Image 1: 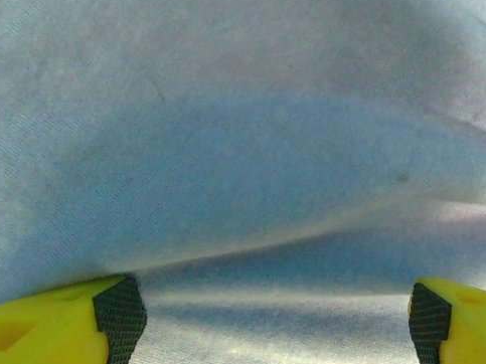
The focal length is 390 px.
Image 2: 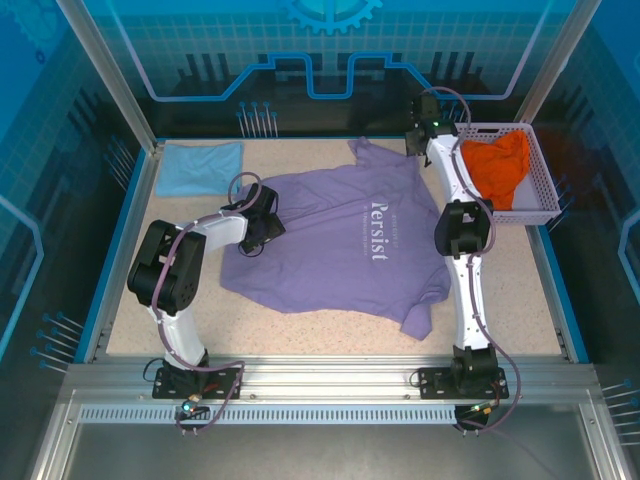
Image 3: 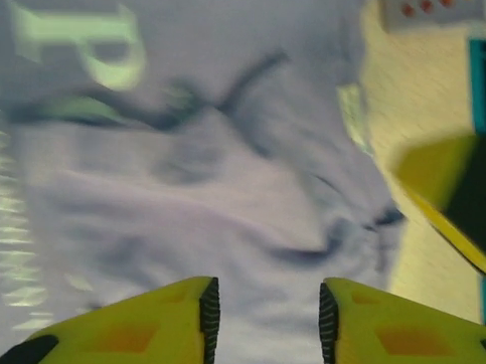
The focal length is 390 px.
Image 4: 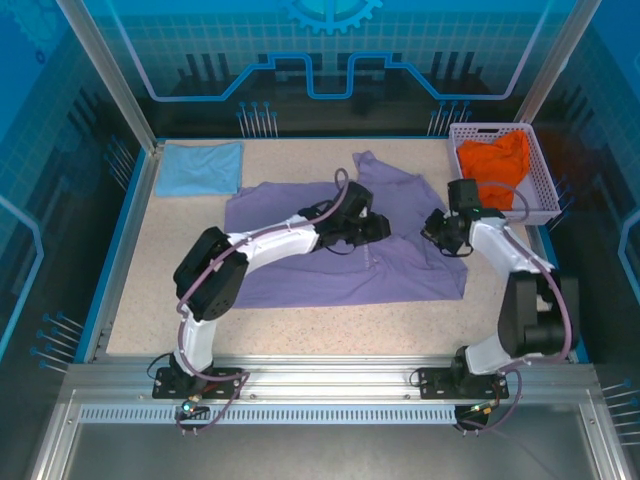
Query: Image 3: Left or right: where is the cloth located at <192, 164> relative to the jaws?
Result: I'm going with left.
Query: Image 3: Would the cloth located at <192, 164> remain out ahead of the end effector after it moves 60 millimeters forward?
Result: yes
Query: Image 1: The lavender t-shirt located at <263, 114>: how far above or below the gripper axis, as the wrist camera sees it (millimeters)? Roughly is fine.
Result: It's 38 millimeters up.
